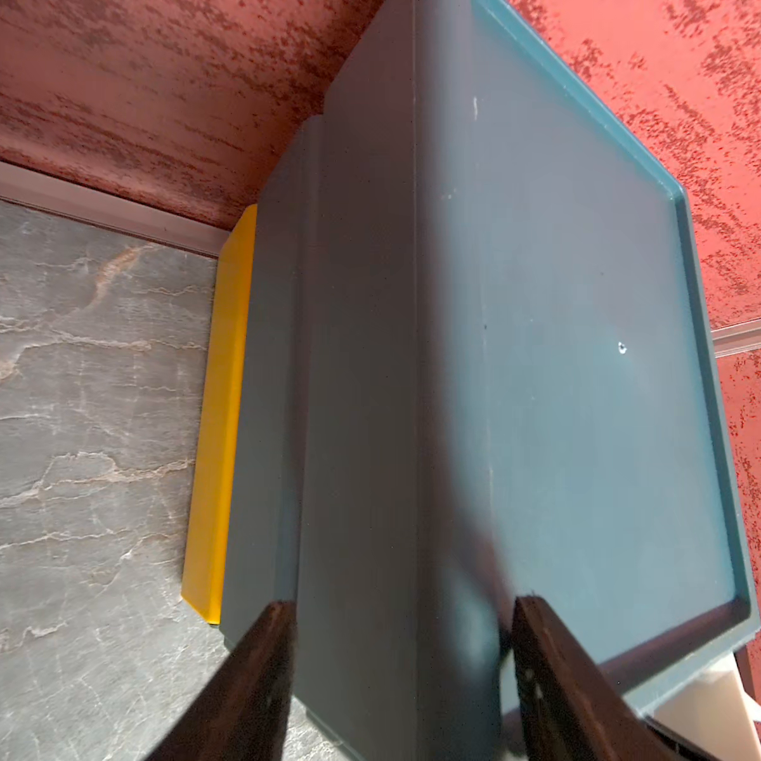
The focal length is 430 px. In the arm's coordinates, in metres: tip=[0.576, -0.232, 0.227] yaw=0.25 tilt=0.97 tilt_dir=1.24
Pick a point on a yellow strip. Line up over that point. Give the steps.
Yellow strip: at (201, 569)
Where the gripper would land: (406, 619)
Error right in the picture ≈ -0.003 m
Error up in the picture ≈ -0.003 m
Picture right, in the arm's axes = (cos(yaw), sin(yaw)) = (cos(0.25), sin(0.25)) = (0.969, 0.247)
Picture up, in the arm's axes = (-sin(yaw), cos(yaw)) = (-0.247, 0.969)
Move = error right × picture right + error up × picture up = -0.003 × (0.969, 0.247) + (-0.003) × (-0.247, 0.969) = (-0.002, -0.004) m
Target = tip + move = (0.576, -0.232) + (-0.002, -0.004) = (0.574, -0.236) m
Distance to move = √((-0.002)² + (-0.004)²) = 0.004 m
Lined up to begin with (within 0.02 m)? 0.004 < 0.02, so yes
